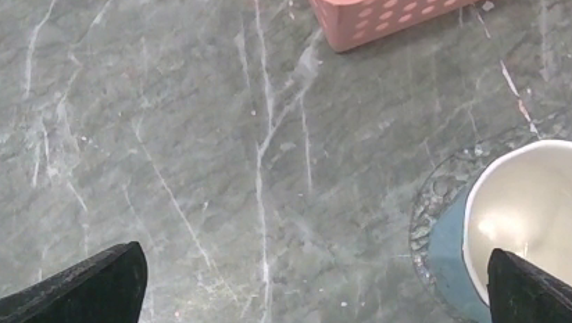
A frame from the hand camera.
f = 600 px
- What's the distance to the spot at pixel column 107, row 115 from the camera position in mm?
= 372
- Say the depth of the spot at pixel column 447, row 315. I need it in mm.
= 338
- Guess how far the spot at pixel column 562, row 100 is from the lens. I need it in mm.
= 363
